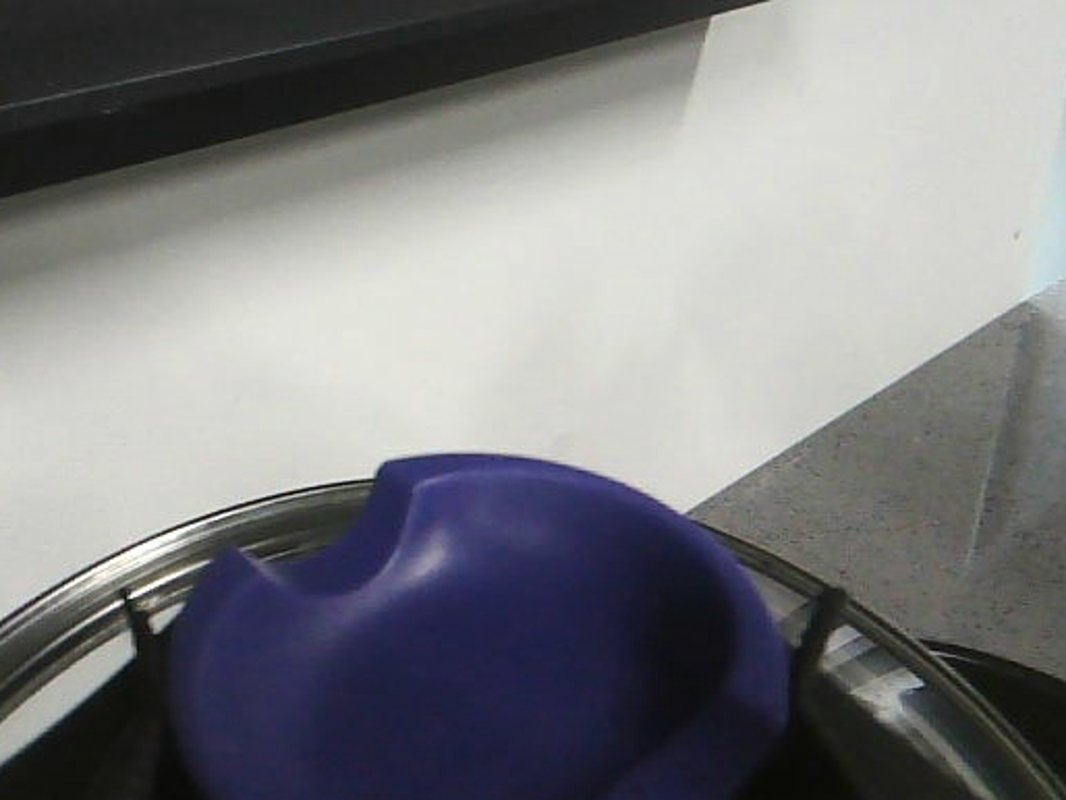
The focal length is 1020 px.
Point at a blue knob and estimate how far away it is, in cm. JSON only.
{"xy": [482, 709], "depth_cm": 10.0}
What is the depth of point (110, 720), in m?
0.084
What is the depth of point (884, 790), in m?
0.075
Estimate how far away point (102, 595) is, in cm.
17.7
